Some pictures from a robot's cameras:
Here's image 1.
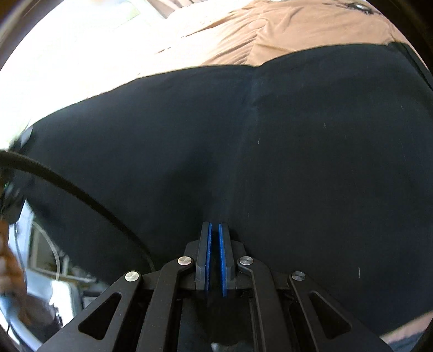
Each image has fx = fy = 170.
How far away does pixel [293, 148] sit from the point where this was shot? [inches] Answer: 5
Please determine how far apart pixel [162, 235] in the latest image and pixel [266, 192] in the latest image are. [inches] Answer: 4
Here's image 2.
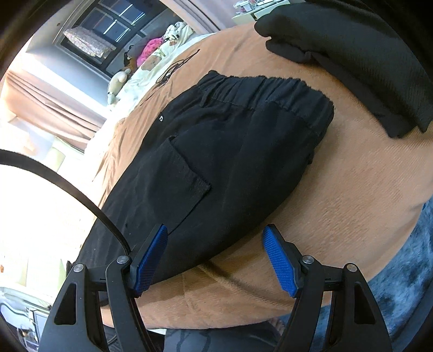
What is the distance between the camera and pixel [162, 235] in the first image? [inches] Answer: 5
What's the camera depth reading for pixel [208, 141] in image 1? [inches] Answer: 6
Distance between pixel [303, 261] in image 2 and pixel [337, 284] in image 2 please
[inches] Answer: 1
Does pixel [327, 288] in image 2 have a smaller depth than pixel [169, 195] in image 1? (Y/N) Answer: Y
